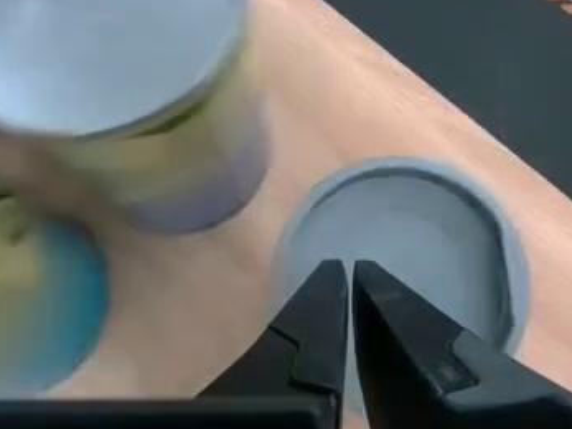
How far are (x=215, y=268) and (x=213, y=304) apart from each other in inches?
0.51

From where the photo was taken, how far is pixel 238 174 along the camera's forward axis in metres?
0.158

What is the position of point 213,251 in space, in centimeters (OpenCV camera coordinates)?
(-2.6, 1.3, 19.7)

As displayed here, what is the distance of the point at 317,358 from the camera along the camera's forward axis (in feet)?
0.219

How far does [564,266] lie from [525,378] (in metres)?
0.151

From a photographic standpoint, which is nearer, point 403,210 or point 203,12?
point 203,12

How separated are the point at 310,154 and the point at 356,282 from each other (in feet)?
0.378

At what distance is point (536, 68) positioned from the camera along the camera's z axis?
1221 millimetres

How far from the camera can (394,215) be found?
0.478 ft

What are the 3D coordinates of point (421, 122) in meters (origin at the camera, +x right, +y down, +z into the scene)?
(0.052, -0.035, 0.204)

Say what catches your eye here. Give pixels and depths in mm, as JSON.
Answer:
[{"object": "short grey can", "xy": [401, 241], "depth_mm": 144}]

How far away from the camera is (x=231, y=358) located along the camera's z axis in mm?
191

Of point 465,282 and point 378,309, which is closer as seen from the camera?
point 378,309

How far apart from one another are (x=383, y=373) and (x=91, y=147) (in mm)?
70

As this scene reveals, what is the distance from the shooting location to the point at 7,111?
10.3cm

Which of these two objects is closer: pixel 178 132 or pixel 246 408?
pixel 246 408

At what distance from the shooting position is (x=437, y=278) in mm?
141

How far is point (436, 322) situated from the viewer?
0.252ft
